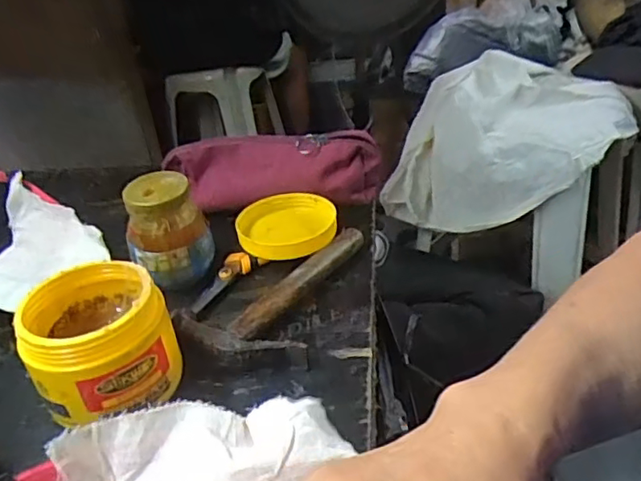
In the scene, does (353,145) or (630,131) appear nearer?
(353,145)

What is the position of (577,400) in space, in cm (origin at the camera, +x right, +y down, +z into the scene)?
(11.7, 7.3, 27.1)

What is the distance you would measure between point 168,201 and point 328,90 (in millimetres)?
1884

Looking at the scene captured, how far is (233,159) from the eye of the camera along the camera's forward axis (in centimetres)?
62.1

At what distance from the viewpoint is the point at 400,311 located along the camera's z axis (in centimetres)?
106.0

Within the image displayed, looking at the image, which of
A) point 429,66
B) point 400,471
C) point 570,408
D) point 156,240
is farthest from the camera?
point 429,66

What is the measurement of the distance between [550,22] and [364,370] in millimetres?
1346

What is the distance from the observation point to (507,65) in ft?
3.775

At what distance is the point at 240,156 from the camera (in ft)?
2.029

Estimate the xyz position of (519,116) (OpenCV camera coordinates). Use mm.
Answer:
(358, -224, 1072)

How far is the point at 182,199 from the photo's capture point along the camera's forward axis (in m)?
0.495

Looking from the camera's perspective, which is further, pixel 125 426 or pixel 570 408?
pixel 125 426

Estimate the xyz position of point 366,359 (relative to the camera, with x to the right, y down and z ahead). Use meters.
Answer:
(0.034, 0.087, 0.439)

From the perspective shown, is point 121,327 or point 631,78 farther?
point 631,78

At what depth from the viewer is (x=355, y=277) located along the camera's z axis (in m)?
0.522

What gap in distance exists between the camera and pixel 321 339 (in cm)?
46.1

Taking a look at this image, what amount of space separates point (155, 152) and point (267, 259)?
1.352 m

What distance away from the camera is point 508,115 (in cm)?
106.0

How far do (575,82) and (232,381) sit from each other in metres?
0.986

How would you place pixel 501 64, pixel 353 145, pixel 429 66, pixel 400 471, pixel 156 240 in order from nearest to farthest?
pixel 400 471, pixel 156 240, pixel 353 145, pixel 501 64, pixel 429 66

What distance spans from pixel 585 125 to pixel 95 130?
1.254 m

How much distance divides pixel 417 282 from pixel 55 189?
0.653 metres

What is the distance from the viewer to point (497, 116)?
1.052 meters
